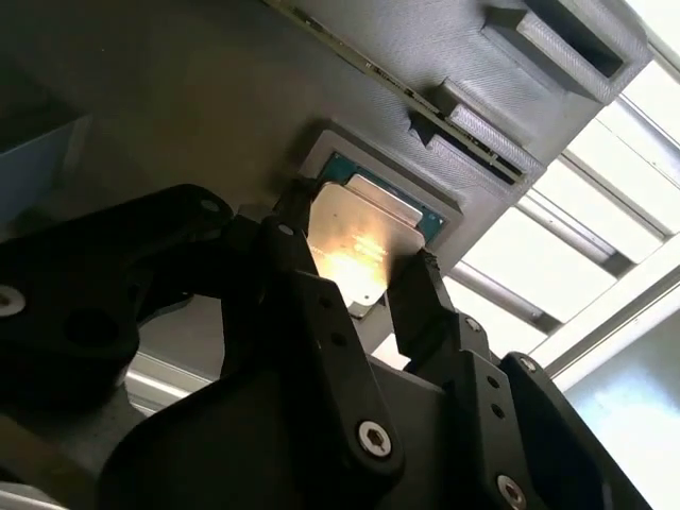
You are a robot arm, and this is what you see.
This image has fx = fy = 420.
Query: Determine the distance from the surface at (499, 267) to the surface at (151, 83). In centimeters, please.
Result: 15 cm.
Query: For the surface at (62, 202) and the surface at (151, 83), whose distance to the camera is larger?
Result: The surface at (62, 202).
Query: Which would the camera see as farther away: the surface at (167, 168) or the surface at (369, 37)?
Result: The surface at (167, 168).
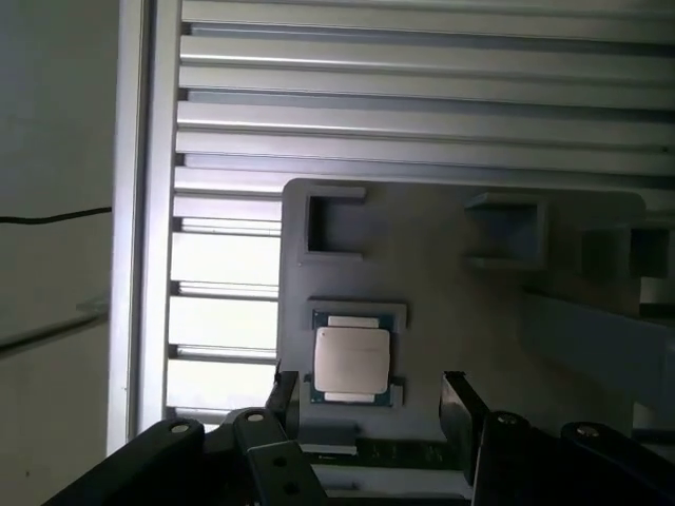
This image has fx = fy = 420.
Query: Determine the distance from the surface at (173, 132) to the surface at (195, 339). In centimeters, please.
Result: 13 cm.
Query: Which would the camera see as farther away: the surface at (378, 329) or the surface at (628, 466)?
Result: The surface at (378, 329).
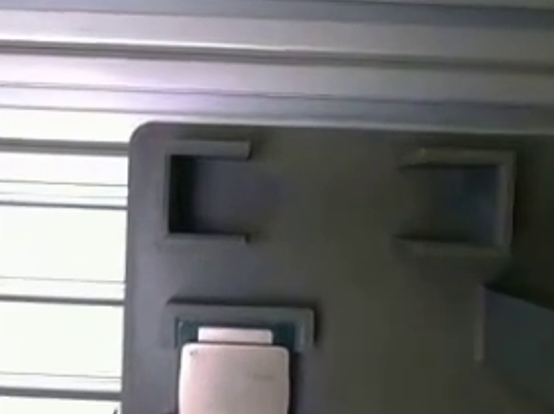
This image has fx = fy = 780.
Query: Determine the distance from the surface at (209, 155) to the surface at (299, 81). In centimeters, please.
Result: 6 cm.
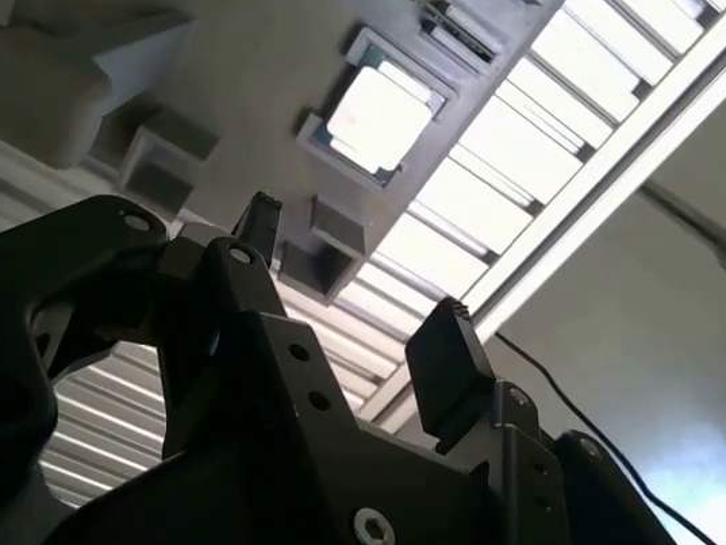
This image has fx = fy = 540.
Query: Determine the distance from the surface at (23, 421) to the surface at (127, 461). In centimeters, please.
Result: 41 cm.
